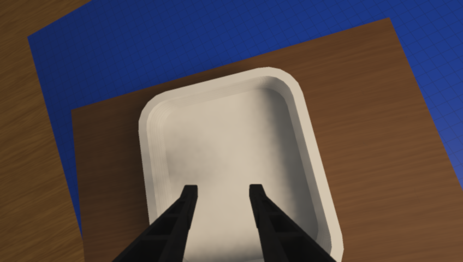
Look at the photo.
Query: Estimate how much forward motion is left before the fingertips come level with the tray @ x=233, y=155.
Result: About 5.2 cm.
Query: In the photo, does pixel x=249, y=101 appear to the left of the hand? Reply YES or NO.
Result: NO.
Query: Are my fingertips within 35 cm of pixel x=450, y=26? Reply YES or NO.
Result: YES.
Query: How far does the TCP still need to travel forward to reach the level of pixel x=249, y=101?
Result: About 6.7 cm.
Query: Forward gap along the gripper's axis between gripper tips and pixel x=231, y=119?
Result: About 6.4 cm.
